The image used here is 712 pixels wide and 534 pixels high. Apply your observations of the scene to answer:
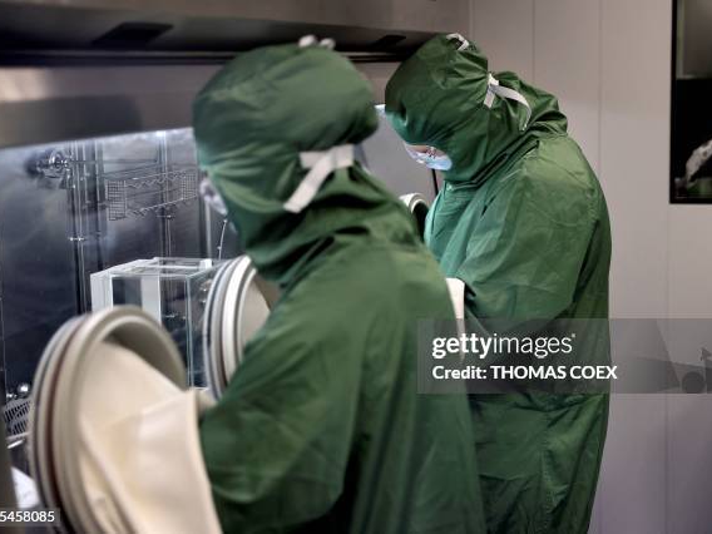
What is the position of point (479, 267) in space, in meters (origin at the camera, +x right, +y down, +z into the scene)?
(0.22, 0.00, 1.77)

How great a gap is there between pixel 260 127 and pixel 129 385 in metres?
0.33

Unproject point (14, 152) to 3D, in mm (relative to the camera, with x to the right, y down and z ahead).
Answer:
(-456, -153, 1311)

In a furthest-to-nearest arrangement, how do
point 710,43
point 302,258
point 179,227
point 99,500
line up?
point 710,43
point 179,227
point 302,258
point 99,500

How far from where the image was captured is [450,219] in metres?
2.03

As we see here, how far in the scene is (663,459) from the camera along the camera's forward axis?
2.69m

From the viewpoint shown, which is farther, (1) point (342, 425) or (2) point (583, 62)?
(2) point (583, 62)

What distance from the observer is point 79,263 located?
149 cm

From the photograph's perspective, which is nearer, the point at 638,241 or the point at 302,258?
the point at 302,258

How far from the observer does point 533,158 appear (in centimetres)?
185

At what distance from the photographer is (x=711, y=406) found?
8.73ft

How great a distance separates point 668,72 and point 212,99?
1.71m

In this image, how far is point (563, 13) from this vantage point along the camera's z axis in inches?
102

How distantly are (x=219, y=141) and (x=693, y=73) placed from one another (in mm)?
1728

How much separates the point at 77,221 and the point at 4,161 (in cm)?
20

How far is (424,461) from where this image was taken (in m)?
1.30

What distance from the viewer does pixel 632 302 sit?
8.74 feet

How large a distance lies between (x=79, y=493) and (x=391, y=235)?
1.64ft

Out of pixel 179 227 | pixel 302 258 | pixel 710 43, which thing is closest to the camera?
pixel 302 258

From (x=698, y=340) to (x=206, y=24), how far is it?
1.86 metres

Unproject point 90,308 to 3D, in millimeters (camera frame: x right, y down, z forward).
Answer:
(-402, 64, 1489)

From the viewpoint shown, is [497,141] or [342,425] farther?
[497,141]

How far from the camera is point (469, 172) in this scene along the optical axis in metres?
1.90
